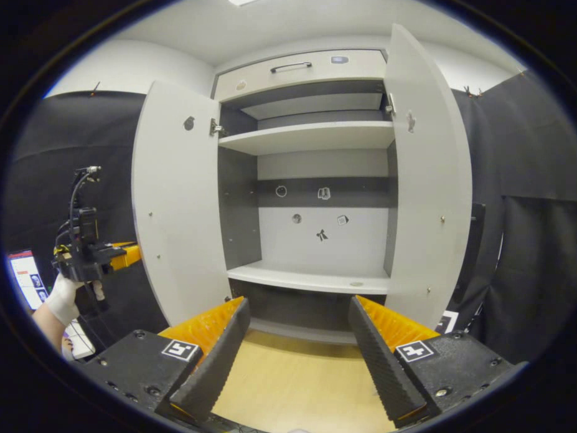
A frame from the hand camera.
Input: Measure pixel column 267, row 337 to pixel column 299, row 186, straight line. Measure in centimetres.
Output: Looks like 73.3cm.
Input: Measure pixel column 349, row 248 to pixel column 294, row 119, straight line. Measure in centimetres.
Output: Looks like 62.4cm.
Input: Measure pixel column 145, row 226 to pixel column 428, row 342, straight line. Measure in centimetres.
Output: Looks like 44.3cm.
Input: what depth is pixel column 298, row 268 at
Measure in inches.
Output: Approximately 29.5in.
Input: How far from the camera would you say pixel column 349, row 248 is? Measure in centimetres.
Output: Around 77.5cm.
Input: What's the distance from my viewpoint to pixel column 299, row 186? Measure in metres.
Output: Pixel column 299, row 186 sits about 0.787m away.
